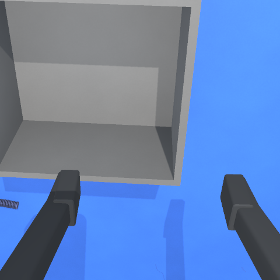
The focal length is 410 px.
Between the spot at x=66, y=10 and the spot at x=31, y=207, the one closer to the camera is the spot at x=66, y=10.
Measured point to point, the bin near x=82, y=86 and the spot at x=31, y=207 are 113 mm apart.
From the viewpoint of this photo, the bin near x=82, y=86 is 238 mm away.
Of the spot at x=195, y=203 and the spot at x=22, y=59, the more remote from the camera is the spot at x=195, y=203.
The spot at x=175, y=228 sits 307 mm from the camera.
Seen from the camera, the spot at x=160, y=236 lies at a depth of 313 mm.
From the lens, the spot at x=234, y=233 is about 308 mm away.
